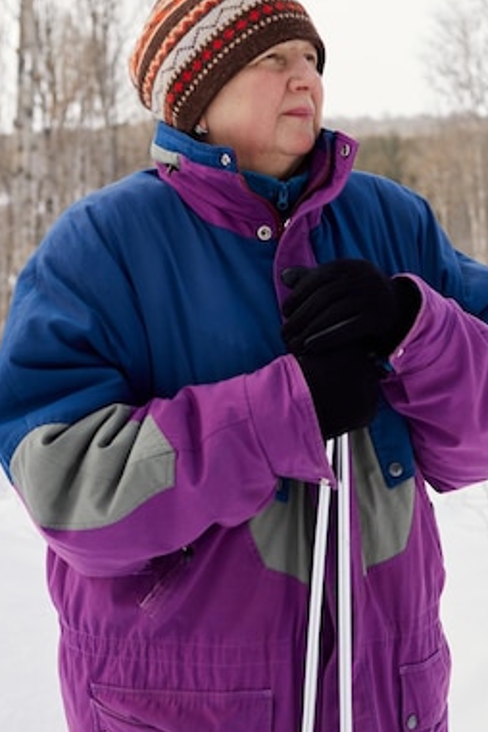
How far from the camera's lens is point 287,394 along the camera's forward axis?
1121 millimetres

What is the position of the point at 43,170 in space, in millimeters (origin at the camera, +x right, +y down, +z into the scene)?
(-2842, -2774, 12212)

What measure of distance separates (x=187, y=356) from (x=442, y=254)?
0.51 metres

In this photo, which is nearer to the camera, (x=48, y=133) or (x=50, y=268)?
(x=50, y=268)

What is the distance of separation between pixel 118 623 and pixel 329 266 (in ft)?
1.86

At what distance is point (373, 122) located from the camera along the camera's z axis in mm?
72563

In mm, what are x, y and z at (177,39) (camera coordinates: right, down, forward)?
(-106, -523, 1366)

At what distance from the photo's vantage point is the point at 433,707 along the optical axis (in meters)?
1.33

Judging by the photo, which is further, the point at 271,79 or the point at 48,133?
the point at 48,133

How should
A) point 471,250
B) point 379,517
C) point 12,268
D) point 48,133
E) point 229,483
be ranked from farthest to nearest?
point 471,250 → point 48,133 → point 12,268 → point 379,517 → point 229,483

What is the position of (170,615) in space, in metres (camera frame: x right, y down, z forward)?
(-0.10, 0.34, 1.20)

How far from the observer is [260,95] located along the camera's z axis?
1.33 meters

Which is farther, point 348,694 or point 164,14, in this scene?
point 164,14

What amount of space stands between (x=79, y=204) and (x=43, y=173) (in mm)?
11158

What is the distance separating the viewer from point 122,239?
4.16 ft

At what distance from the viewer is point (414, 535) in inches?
52.7

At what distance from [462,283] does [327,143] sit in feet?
1.08

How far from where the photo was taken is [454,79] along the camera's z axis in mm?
18289

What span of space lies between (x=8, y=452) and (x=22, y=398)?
8 centimetres

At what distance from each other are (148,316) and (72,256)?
0.46ft

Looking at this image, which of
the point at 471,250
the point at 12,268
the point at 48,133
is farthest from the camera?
the point at 471,250

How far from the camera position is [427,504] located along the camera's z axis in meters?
1.43

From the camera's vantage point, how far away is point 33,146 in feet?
30.2
